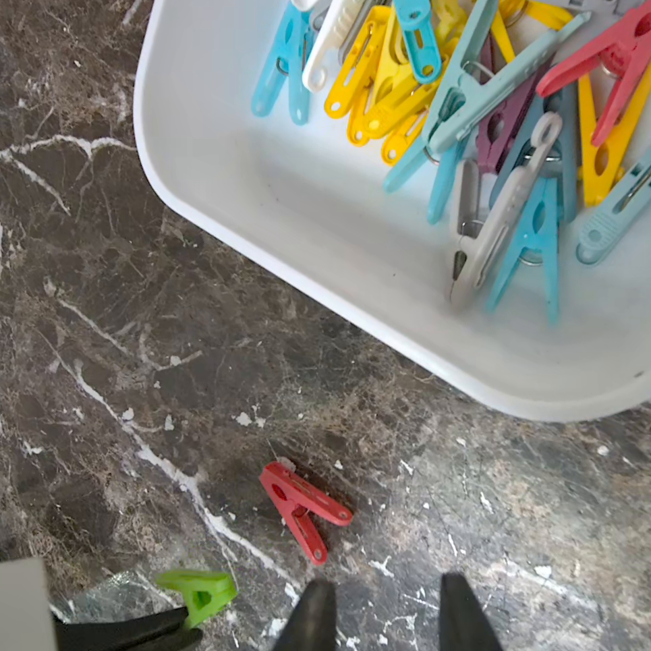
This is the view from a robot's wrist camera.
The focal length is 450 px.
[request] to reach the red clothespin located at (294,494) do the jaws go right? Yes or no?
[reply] No
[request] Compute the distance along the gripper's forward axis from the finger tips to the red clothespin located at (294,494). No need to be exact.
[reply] Approximately 12 cm
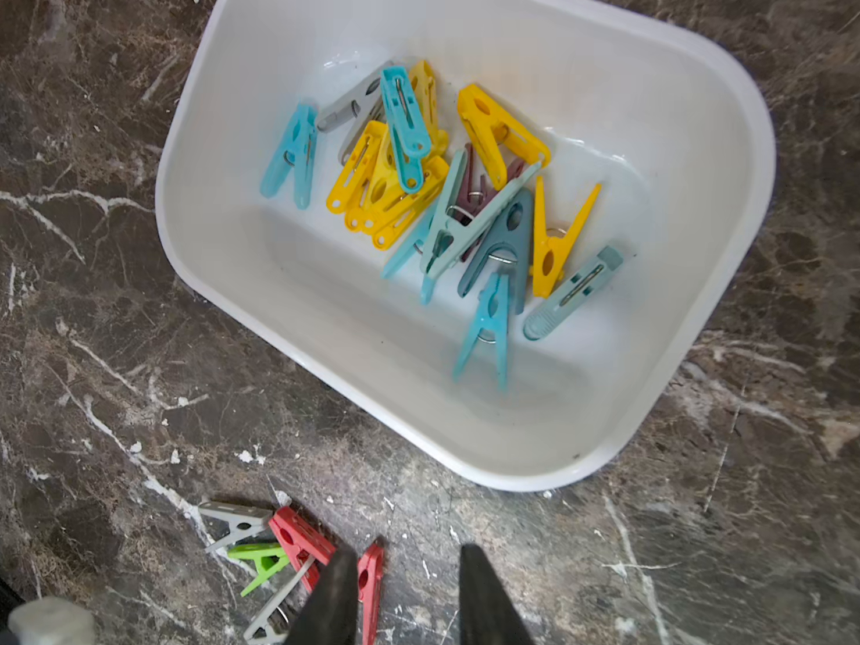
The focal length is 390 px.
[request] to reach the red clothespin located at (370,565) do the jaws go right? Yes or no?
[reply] No
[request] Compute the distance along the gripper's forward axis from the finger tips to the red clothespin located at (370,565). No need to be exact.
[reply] Approximately 9 cm
